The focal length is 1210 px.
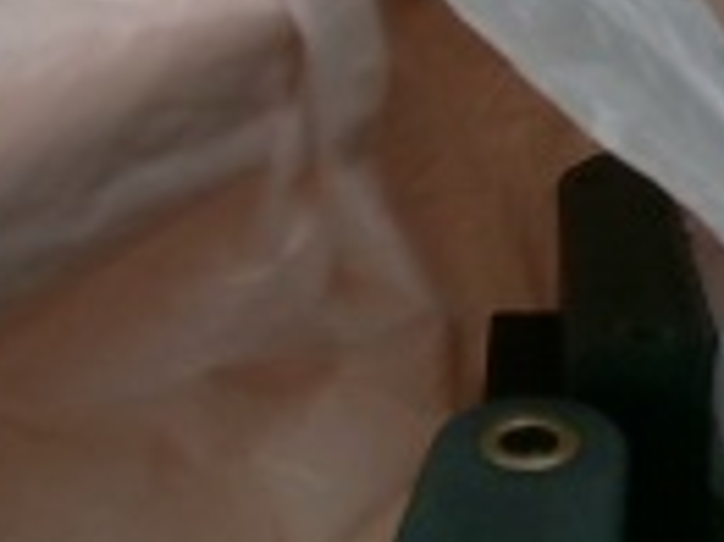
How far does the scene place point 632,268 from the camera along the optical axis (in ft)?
0.29

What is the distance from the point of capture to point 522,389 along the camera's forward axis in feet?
0.29

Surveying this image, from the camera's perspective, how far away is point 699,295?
8.3 centimetres

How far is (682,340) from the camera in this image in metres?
0.08

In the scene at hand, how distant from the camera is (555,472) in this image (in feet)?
0.23
